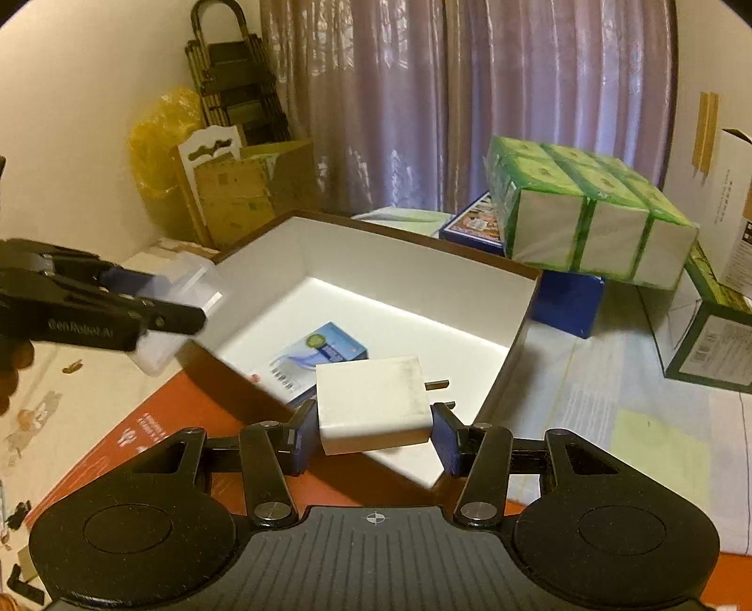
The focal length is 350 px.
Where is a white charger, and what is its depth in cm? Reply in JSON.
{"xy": [374, 404], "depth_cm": 13.3}
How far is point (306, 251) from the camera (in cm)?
50.3
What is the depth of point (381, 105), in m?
1.303
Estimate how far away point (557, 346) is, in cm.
39.4
